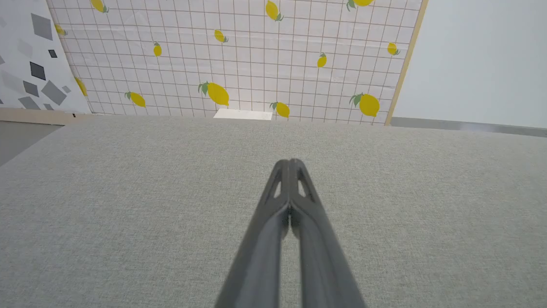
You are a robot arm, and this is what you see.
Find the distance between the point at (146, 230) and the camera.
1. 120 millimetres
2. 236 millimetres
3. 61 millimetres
2
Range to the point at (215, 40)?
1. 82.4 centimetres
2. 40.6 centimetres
1
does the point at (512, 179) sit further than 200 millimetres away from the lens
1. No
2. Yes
2
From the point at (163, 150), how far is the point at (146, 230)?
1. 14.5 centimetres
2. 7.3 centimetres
1
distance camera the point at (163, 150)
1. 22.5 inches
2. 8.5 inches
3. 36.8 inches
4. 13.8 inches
4
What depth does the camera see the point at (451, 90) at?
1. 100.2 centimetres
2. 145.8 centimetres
1
